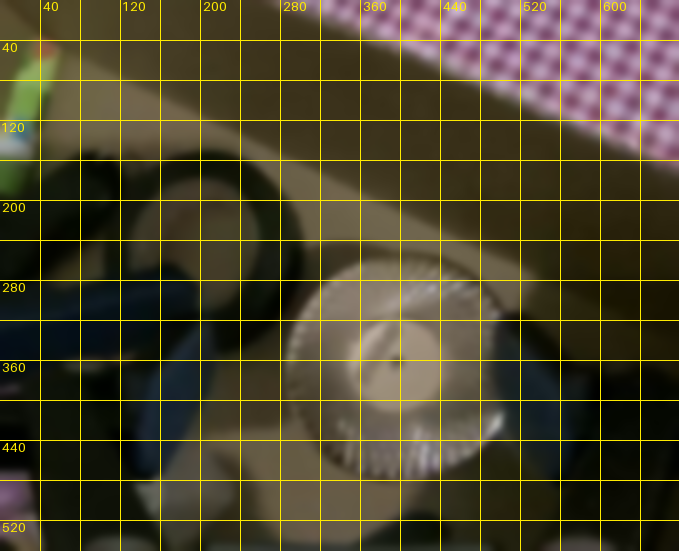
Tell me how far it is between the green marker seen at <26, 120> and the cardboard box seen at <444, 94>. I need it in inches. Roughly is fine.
8 in
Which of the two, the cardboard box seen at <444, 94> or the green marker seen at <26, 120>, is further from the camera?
The green marker
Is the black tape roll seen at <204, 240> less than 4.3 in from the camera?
Nope
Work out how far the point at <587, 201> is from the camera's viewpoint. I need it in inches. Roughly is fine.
6 in
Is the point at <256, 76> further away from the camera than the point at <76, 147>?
Nope
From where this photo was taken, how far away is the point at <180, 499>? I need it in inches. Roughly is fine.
10 in
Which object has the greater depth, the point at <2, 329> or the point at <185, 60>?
The point at <185, 60>
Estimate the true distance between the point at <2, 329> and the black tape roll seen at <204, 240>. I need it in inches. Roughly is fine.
5 in
